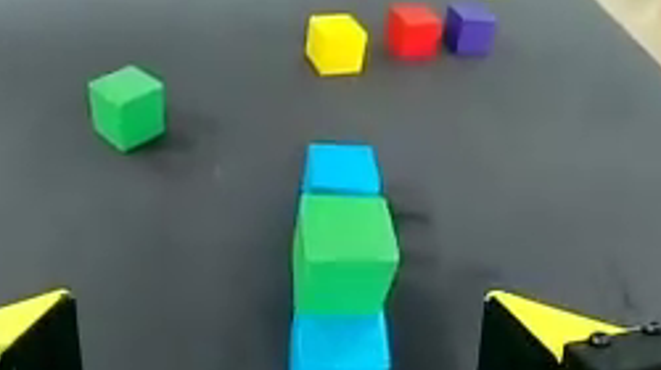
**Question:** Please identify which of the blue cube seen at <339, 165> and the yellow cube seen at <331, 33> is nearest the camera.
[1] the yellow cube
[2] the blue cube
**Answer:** 2

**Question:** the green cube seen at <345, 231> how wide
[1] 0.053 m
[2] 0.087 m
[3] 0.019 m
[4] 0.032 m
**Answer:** 4

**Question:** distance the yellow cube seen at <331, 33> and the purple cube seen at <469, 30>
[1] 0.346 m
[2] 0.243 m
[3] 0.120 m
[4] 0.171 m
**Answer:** 3

